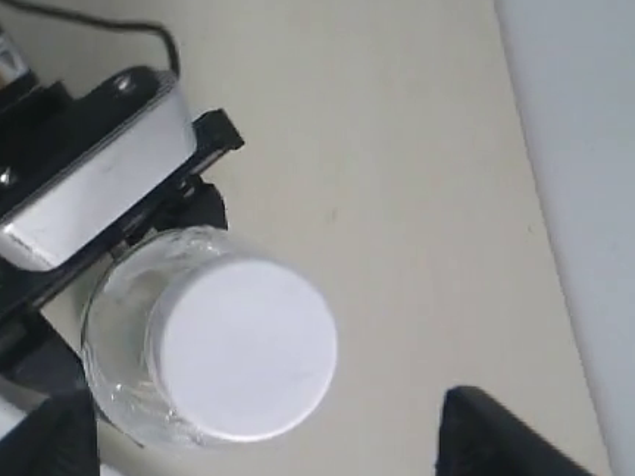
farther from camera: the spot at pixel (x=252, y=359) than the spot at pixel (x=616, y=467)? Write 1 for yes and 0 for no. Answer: 0
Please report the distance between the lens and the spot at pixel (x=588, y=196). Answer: The estimated depth of the spot at pixel (x=588, y=196) from the camera is 46.7 centimeters.
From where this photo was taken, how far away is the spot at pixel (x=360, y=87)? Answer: Relative to the camera, the spot at pixel (x=360, y=87) sits at a depth of 45.8 centimeters.
